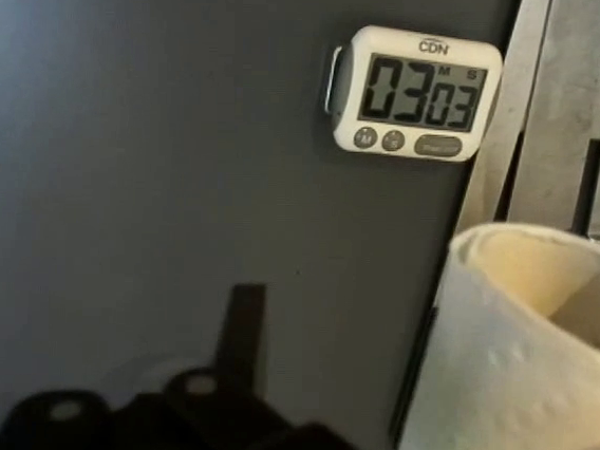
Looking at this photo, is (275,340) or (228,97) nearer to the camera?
(228,97)

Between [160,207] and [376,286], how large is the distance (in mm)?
135

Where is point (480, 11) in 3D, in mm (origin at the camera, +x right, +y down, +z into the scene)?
(92, -109, 395)

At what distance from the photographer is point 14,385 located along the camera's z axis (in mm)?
433

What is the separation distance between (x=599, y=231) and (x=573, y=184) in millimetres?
41

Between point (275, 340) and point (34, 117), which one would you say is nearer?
point (34, 117)

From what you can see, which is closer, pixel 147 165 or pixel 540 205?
pixel 147 165

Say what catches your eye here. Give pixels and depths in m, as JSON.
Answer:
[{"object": "dark side wall", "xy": [49, 116], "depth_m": 0.373}, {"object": "timer", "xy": [417, 94], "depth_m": 0.384}]

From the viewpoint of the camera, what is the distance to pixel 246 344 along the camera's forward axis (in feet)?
0.434

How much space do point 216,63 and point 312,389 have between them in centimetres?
21.0

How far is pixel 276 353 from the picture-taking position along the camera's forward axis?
1.508 feet

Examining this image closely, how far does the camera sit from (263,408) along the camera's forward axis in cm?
11.3

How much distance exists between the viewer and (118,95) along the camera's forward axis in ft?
1.233

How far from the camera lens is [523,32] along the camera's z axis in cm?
39.8

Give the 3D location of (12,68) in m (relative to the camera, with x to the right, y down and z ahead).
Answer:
(-0.133, -0.072, 0.361)

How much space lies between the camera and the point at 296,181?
0.414 metres

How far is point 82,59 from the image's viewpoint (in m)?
0.366

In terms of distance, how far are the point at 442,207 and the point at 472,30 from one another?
0.327 feet
